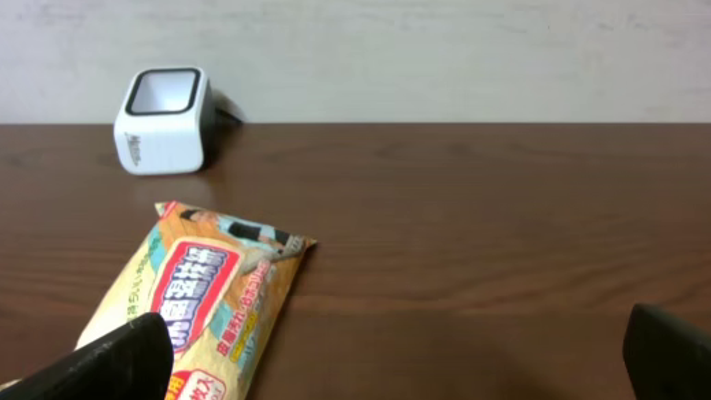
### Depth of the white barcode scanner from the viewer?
18.1 inches

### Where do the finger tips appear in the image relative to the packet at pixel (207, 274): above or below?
Below

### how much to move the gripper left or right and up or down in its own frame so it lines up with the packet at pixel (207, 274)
4.5 inches left / 3.5 inches down

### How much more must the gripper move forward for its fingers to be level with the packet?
6.0 inches

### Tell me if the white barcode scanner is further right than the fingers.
Nope

